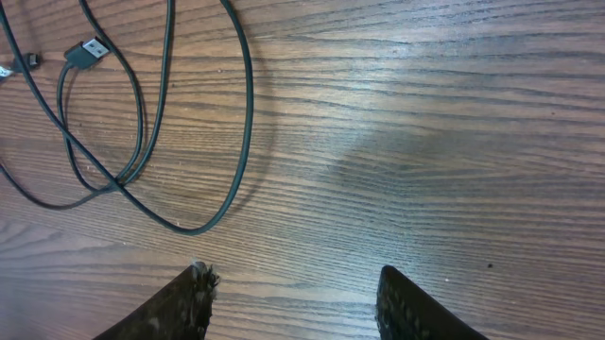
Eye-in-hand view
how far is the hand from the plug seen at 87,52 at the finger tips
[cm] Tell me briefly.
23.0 cm away.
